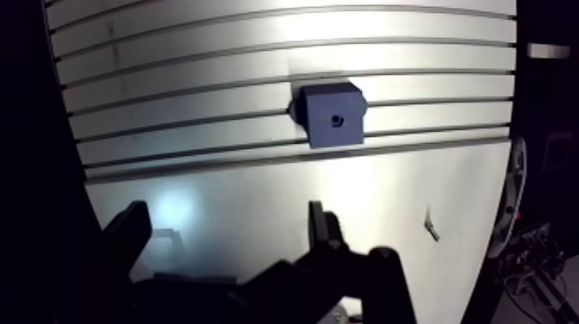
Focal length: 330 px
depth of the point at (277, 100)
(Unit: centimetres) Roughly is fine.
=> 49 centimetres
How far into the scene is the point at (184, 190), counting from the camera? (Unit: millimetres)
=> 532 millimetres
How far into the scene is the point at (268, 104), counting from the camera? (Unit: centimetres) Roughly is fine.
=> 49 centimetres
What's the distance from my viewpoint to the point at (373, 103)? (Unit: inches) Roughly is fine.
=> 20 inches
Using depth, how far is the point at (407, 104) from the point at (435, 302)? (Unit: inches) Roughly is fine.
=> 19 inches
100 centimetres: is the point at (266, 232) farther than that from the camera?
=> No
